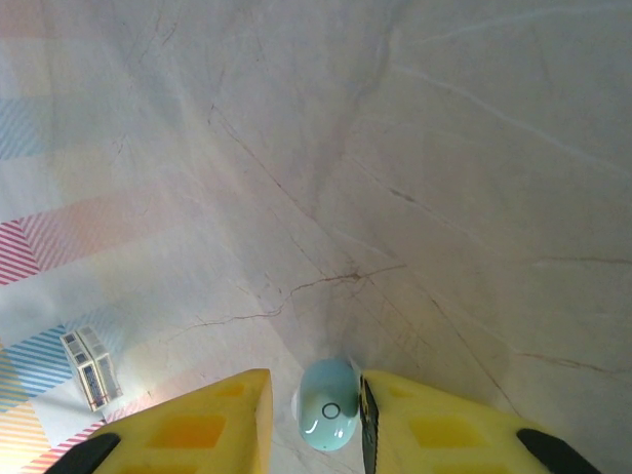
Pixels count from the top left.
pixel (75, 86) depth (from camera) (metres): 0.180
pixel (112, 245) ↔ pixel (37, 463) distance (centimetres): 58.4
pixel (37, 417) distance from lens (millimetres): 598
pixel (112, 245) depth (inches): 8.9
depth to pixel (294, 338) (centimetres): 11.5
